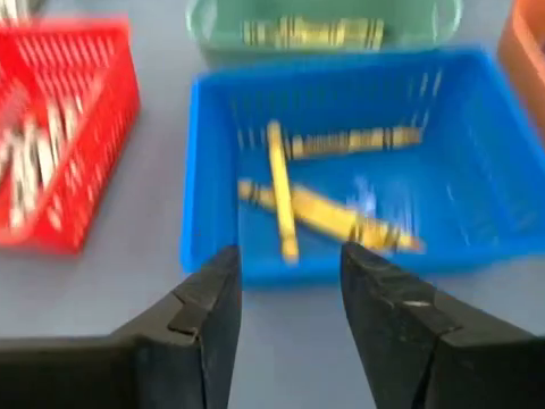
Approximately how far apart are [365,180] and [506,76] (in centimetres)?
12.0

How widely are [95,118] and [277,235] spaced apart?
0.121m

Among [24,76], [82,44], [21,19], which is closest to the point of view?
[82,44]

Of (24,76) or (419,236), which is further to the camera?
(24,76)

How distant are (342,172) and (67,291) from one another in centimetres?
17.2

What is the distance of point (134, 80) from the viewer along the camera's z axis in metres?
0.247

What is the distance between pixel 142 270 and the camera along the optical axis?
20.3 cm

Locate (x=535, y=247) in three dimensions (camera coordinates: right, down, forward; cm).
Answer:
(9.3, 1.5, 13.4)

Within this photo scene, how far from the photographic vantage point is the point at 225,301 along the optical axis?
7.6cm

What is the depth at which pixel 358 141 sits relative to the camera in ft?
0.734

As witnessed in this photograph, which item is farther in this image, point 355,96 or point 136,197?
point 136,197

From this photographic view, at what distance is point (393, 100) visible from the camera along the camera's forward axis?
0.688 ft

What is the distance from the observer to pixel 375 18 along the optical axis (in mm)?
276

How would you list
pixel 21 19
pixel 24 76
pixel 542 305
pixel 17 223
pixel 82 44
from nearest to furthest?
1. pixel 542 305
2. pixel 17 223
3. pixel 82 44
4. pixel 24 76
5. pixel 21 19

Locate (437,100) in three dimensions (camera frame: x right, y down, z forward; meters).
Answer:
(0.093, -0.058, 0.211)

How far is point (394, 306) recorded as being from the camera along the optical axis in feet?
0.243

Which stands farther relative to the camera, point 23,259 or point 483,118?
point 23,259

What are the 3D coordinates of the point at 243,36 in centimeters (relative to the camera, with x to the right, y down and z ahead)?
(-2.3, -12.9, 28.3)

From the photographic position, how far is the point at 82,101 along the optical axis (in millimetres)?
269

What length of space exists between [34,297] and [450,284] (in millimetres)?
223

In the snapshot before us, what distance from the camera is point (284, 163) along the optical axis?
0.215 meters

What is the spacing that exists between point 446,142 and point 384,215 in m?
0.057

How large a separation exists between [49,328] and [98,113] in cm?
12.1
